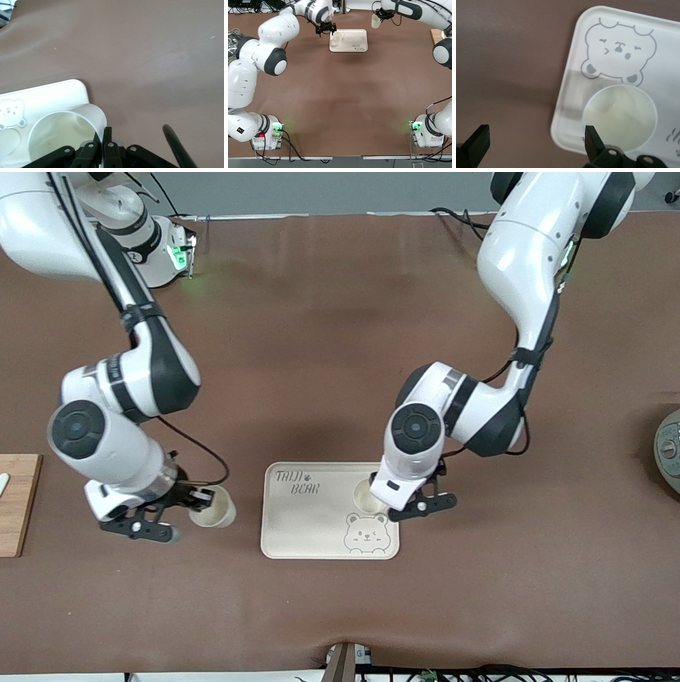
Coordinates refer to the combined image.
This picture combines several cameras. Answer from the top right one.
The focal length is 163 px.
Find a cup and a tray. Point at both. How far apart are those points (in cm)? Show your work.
Cup: at (620, 119), depth ≈ 23.2 cm
Tray: at (579, 46), depth ≈ 24.0 cm
Gap across the image ≈ 12.0 cm
Depth gap = 24.0 - 23.2 = 0.8 cm
Total distance = √(gap across the image² + depth gap²) = √(12.0² + 0.8²) = 12.0 cm
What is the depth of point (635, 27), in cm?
23.1
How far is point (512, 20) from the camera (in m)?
0.24
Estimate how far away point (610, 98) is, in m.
0.25
